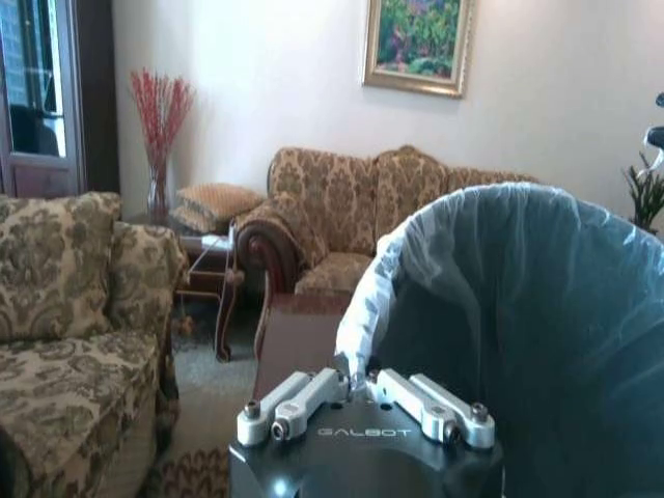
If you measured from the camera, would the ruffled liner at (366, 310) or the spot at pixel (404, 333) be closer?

That's the ruffled liner at (366, 310).

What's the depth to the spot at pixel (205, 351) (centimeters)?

Looks like 200.8cm.

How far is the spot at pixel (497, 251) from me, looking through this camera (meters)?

About 0.252m from the camera.

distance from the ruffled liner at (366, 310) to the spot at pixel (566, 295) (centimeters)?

Approximately 15.4cm.

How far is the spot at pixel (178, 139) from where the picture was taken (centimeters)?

It's 256.2cm away.

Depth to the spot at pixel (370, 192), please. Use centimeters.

It's about 245.7cm away.

